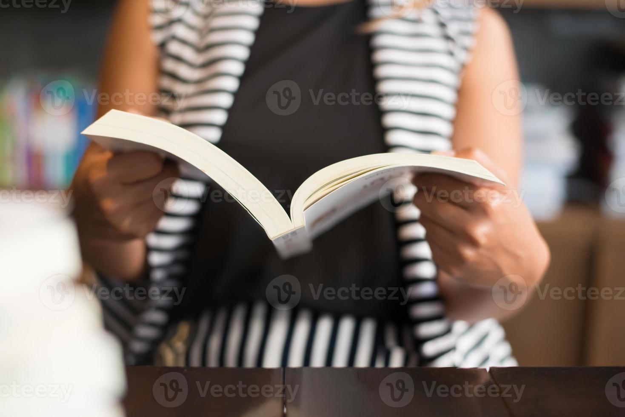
**Question:** What distance is the open book at (254, 198) from the camera at (centimetres)? Don't use digits.
**Answer:** forty-nine centimetres

